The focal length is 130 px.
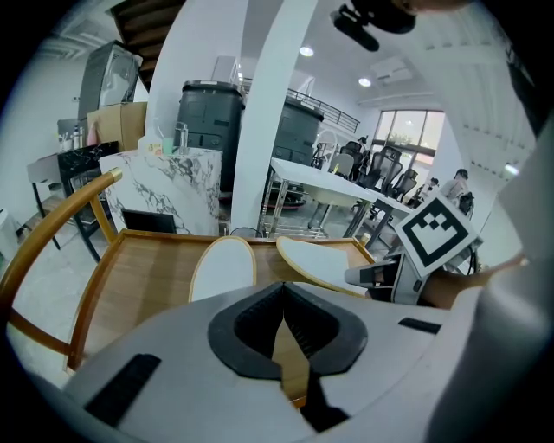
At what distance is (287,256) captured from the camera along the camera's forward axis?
24.8 cm

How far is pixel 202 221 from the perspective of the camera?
534mm

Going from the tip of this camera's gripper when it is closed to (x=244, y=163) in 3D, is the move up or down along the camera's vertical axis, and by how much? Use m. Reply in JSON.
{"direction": "up", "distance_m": 0.403}

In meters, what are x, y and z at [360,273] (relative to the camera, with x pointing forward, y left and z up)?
(0.165, -0.116, -0.079)

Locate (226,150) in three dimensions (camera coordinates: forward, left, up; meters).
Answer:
(0.961, 0.447, 0.568)

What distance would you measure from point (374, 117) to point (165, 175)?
26.606ft

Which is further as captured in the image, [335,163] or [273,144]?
[335,163]

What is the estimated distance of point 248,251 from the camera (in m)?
0.250

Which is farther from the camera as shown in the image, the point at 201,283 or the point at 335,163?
the point at 335,163

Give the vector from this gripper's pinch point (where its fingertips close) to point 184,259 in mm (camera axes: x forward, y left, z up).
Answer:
(98, 188, -21)

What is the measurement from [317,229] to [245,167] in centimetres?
91.7

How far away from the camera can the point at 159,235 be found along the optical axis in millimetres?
215

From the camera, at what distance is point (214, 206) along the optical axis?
0.734 m

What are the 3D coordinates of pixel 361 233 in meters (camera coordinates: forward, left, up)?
(1.439, -0.984, -0.166)

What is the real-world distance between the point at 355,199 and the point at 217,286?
918mm

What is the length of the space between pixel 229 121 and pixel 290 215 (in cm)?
101.9

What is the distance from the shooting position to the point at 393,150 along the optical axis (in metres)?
1.439

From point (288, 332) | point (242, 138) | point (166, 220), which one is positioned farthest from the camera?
point (242, 138)

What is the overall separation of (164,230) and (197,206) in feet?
0.588

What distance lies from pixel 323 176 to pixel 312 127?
0.562 metres

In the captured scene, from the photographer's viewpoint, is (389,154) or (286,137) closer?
(286,137)

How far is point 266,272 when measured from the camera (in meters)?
0.240

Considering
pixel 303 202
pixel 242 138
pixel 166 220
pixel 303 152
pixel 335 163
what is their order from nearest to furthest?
pixel 166 220
pixel 242 138
pixel 303 152
pixel 303 202
pixel 335 163

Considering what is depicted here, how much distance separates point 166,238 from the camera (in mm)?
219

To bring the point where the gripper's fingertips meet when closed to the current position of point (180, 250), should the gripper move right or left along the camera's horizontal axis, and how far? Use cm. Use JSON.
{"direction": "left", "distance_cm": 20.5}

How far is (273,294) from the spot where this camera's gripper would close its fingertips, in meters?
0.026

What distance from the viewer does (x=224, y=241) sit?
246 millimetres
